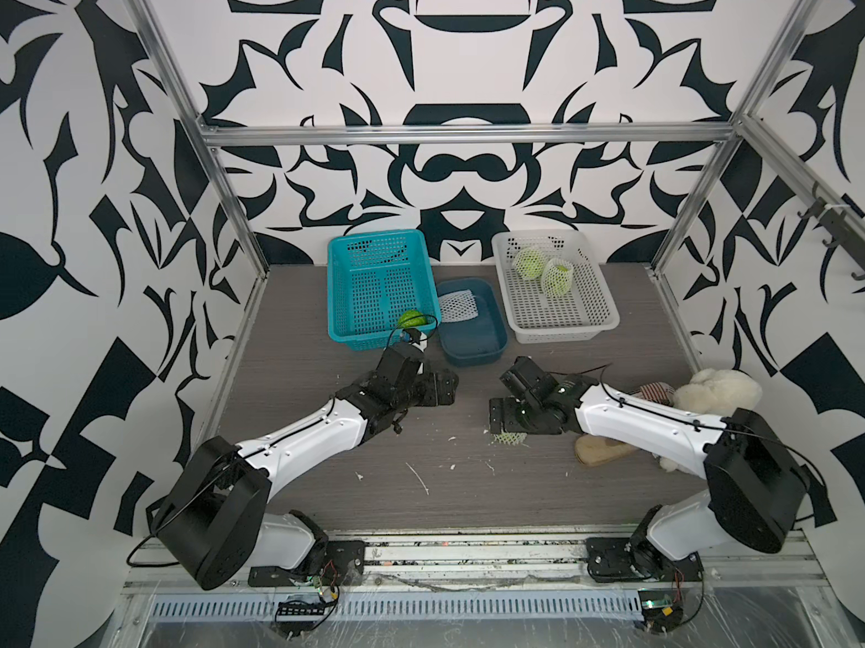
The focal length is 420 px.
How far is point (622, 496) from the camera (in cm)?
83.4
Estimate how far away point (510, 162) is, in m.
1.028
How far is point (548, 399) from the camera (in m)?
0.633
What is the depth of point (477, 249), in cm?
123.0
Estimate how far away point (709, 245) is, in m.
1.053
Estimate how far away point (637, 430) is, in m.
0.531
